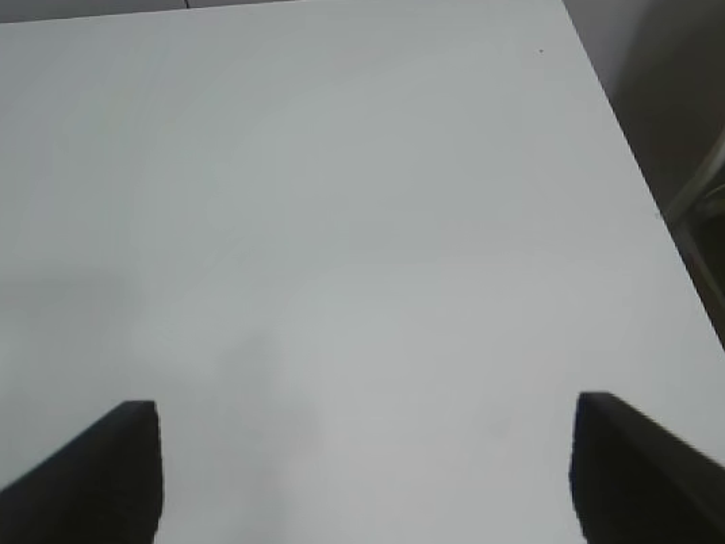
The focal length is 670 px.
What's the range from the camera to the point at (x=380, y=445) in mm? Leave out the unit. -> 361
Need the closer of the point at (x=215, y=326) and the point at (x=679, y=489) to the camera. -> point at (x=679, y=489)
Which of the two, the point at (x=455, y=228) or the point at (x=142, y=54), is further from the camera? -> point at (x=142, y=54)
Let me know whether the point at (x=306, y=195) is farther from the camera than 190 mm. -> Yes.
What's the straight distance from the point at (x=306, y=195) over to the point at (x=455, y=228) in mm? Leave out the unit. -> 104
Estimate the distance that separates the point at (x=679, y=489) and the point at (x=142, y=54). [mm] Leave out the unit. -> 556
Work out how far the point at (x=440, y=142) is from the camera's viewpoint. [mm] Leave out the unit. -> 495
